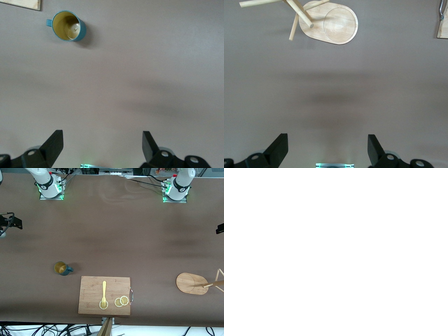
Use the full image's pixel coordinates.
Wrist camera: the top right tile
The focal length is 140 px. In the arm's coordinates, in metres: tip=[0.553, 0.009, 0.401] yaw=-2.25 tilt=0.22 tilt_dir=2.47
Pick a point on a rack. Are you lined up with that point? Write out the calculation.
Rack: pixel (325, 21)
Spot straight below the gripper: (334, 70)
Error right in the image ≈ -0.025 m
Error up in the image ≈ 0.183 m
Image right, in the arm's axes = (cos(yaw), sin(yaw)) = (cos(-2.25), sin(-2.25)) = (-0.628, -0.778)
Image up, in the arm's axes = (-sin(yaw), cos(yaw)) = (0.778, -0.628)
Move = error right * image right + error up * image up = -0.025 * (-0.628, -0.778) + 0.183 * (0.778, -0.628) = (0.158, -0.095) m
New position = tip + move = (0.553, 0.009) + (0.158, -0.095) = (0.711, -0.086) m
Distance to move = sqrt(0.158^2 + (-0.095)^2) = 0.184 m
Lined up (within 0.02 m)? 0.184 >= 0.02, so no
